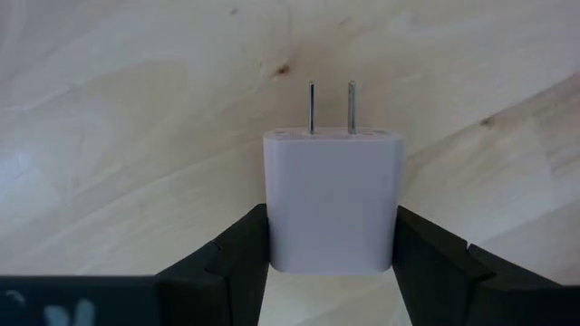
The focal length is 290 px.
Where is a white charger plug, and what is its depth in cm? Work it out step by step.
Location: (333, 199)
Opposite edges: (265, 180), (400, 177)
Size in pixels = √((400 - 265)² + (180 - 177)²) = 135 px
True size ≈ 3.8 cm
Depth = focal length × true size / size in pixels = 290 × 3.8 / 135 = 8.2 cm
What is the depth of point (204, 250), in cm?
7.0
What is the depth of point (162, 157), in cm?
10.7
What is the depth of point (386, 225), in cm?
8.5
